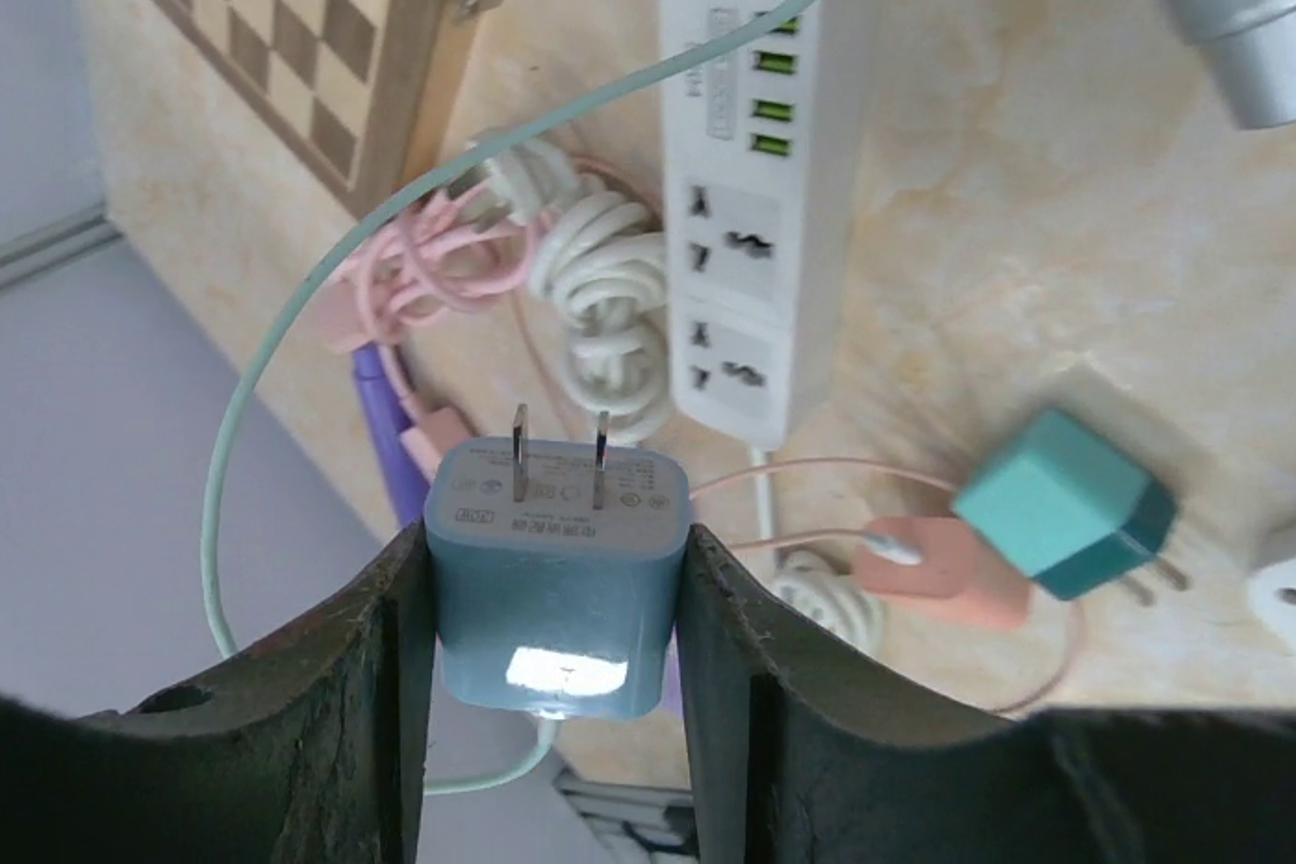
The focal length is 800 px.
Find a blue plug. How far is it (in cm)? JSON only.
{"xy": [559, 540], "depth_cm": 12.4}
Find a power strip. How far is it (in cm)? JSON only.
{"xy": [762, 216], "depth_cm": 23.4}
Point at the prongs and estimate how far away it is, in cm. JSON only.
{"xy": [520, 462], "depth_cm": 13.1}
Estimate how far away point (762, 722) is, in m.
0.080
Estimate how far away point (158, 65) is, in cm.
50.9
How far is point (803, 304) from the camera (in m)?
0.248
